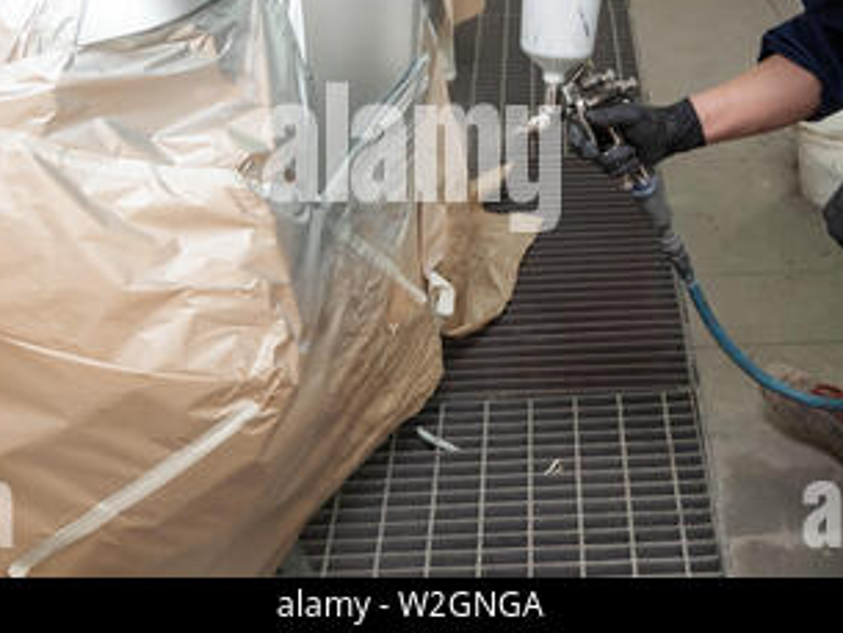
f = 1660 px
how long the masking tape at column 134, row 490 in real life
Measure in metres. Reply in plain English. Probably 0.29 m.
